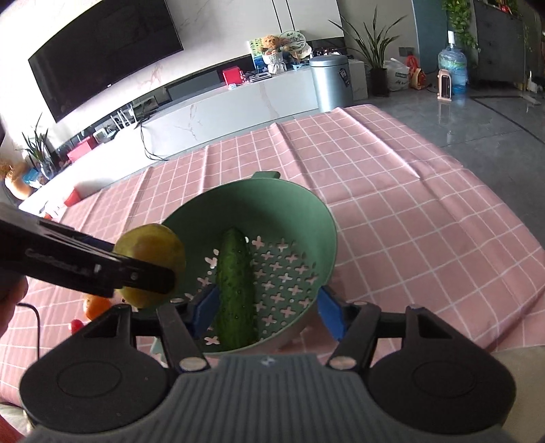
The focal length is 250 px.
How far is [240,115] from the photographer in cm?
160.2

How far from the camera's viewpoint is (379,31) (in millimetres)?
1424

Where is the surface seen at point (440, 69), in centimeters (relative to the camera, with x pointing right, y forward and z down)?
(136.7, 138.6, -127.2)

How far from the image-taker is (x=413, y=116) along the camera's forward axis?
1.317 m

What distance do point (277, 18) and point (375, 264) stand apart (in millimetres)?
1882

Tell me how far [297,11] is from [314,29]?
0.194 m

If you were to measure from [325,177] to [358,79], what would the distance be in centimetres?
160.4

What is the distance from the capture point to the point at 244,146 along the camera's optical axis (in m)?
0.535

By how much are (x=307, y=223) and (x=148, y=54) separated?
1.769m

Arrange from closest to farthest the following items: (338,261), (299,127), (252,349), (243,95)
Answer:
(252,349) → (338,261) → (299,127) → (243,95)

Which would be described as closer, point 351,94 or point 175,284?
point 175,284

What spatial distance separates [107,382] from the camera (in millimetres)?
43

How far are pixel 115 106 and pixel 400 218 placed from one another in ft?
6.795

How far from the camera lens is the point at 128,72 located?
1322mm

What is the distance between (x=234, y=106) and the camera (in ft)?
5.087

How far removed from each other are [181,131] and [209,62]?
1.826 feet

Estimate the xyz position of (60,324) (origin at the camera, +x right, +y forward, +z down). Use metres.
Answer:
(-0.350, 0.298, 0.160)

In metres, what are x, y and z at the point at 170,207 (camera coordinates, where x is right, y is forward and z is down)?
(-0.178, 0.438, -0.039)

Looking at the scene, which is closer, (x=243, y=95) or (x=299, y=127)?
(x=299, y=127)

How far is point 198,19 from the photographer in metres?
1.261

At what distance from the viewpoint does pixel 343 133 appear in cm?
47.5

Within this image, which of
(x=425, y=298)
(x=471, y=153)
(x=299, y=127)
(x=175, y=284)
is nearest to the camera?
(x=175, y=284)
